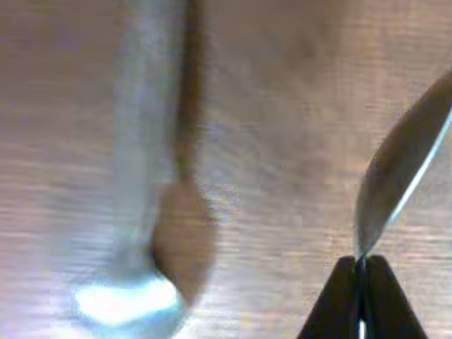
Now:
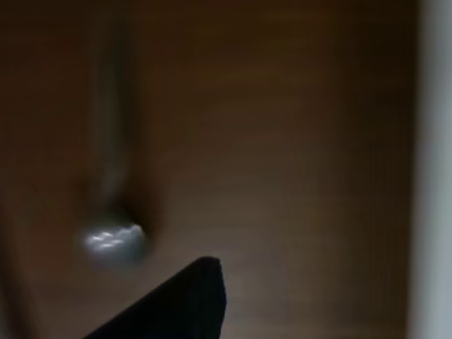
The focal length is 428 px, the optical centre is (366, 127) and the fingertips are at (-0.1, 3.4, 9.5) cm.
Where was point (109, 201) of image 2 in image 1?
[129, 239]
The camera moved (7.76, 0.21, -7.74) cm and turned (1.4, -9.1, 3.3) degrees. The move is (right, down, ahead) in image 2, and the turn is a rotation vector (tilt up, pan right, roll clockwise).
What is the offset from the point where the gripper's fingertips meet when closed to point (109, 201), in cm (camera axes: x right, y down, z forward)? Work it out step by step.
In image 1: (129, 239)
Lens distortion: small
Corrected for the turn = (129, 239) rotated by (-1.4, 9.1, -3.3) degrees = (216, 253)
Disparity in x = 216 - 109 = 107 px
Pixels from centre = 216 - 366 = -150 px
Depth = (focal length × move right - pixels from centre × move ahead) / disparity = (428 × 7.76 - (-150) × (-7.74)) / 107 = (3321.28 - 1161) / 107 = 2160.28 / 107 = 20.2 cm
Right of the camera ≈ -12.3 cm
Down from the camera ≈ 3.6 cm
Offset = (right, down, depth) - fingertips = (-12.3, 3.6, 20.2) - (-0.1, 3.4, 9.5) = (-12.2, 0.2, 10.7) cm
Between the fingers? no
